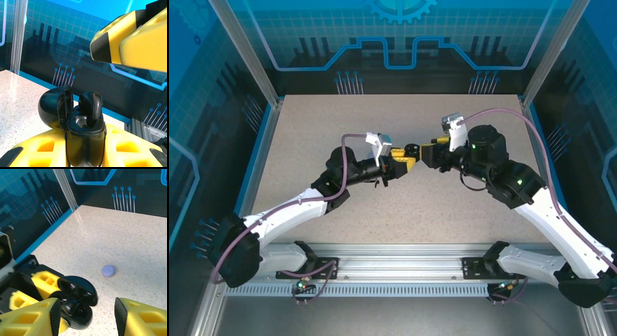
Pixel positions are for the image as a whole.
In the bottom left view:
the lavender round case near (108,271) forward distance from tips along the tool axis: 35.2 cm
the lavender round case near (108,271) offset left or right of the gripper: right by 8.2 cm
